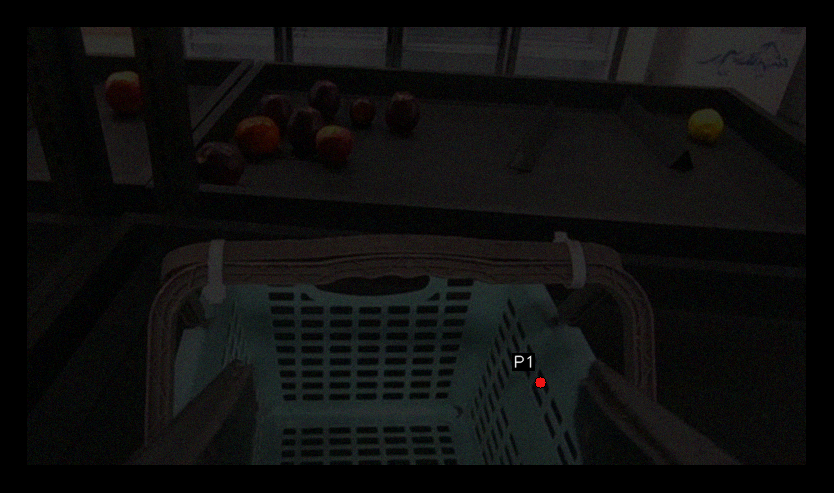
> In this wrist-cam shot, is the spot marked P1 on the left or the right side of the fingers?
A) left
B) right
B
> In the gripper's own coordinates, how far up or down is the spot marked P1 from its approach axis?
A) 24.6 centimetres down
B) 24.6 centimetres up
A
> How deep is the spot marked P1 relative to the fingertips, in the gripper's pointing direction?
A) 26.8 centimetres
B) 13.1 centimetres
A
